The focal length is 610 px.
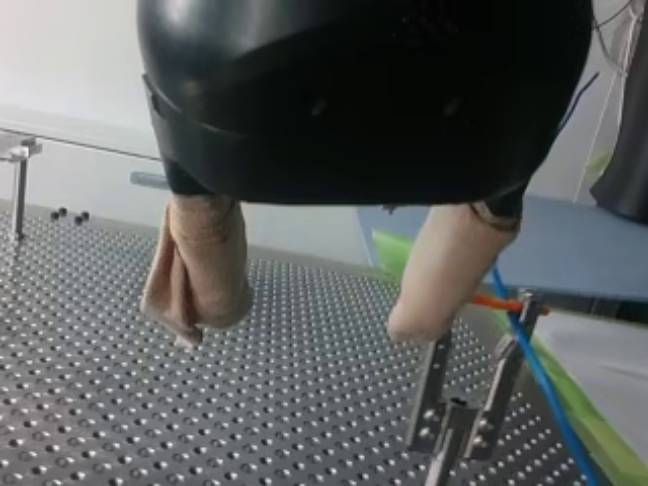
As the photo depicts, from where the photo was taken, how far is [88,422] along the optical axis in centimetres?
36.8

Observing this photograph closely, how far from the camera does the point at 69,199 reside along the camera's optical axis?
125.0 centimetres

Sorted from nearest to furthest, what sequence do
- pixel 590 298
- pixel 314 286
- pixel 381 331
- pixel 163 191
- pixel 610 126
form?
pixel 381 331 → pixel 314 286 → pixel 590 298 → pixel 163 191 → pixel 610 126

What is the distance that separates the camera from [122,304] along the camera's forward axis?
21.77 inches

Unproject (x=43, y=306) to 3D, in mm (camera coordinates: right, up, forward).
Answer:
(-239, -54, 514)

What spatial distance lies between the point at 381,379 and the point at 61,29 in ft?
3.958

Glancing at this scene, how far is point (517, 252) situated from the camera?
1.012 meters

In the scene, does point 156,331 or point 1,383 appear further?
point 156,331

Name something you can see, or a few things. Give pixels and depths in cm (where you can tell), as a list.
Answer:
- blue cable (539, 379)
- forked metal clip post (456, 410): 21.3 cm

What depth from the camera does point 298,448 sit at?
0.392m

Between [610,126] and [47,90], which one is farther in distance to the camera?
[610,126]

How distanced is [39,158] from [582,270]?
3.390ft

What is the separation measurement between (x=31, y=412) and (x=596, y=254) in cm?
95.8

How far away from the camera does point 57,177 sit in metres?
1.242

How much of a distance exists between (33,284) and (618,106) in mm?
1404

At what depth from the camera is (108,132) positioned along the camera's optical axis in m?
1.349

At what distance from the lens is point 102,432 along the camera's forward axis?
1.179 ft

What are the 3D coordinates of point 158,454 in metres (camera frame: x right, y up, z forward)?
(-0.096, -0.123, 0.350)
